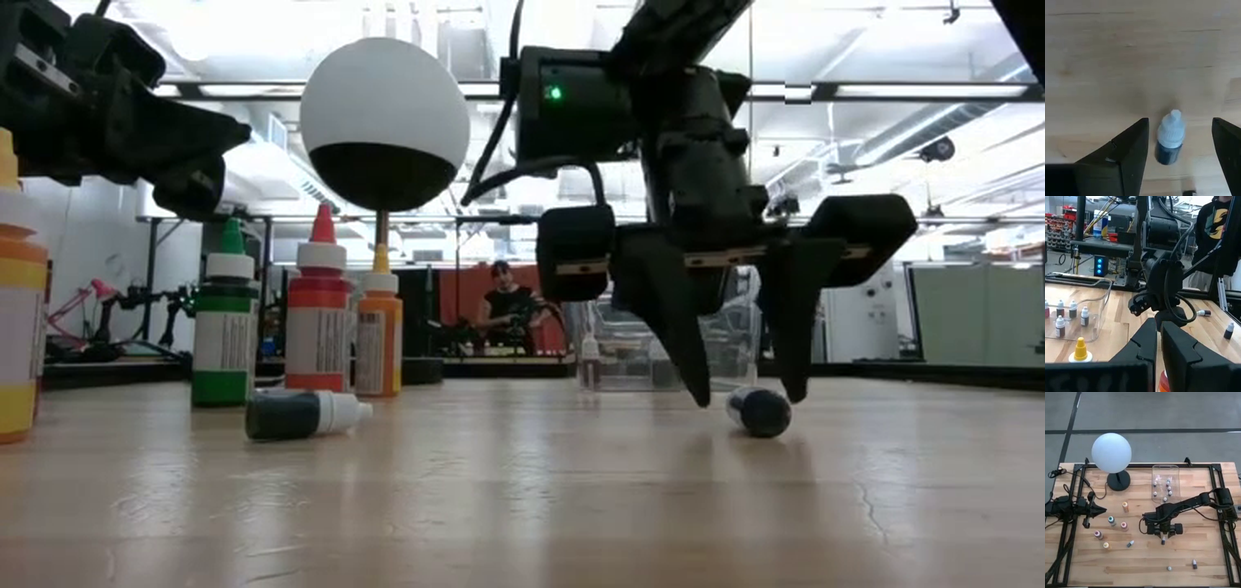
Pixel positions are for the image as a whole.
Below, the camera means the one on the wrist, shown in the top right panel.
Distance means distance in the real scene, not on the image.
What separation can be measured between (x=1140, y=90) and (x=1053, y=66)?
0.147 feet

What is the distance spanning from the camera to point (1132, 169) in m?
0.073

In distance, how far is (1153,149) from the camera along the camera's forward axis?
149 millimetres

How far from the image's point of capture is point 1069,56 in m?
0.090

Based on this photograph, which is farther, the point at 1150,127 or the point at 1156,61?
the point at 1150,127

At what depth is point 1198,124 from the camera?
123 millimetres

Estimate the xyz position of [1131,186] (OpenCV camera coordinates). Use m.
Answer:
(-0.004, 0.036, 0.073)

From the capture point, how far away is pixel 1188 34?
0.254 ft

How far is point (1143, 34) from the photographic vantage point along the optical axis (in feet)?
0.260

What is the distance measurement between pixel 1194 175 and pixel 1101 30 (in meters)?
0.172

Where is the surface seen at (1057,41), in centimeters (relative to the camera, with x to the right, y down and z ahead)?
(-3.8, -2.5, 8.5)

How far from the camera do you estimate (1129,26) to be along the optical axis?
0.077 metres

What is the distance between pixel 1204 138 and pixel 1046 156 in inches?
5.21

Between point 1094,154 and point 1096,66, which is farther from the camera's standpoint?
point 1096,66

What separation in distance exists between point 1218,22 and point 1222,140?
2.22 inches

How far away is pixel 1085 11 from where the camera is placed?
0.074 metres

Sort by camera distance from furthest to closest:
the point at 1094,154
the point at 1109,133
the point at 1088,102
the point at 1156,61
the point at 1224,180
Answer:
the point at 1224,180, the point at 1109,133, the point at 1088,102, the point at 1156,61, the point at 1094,154
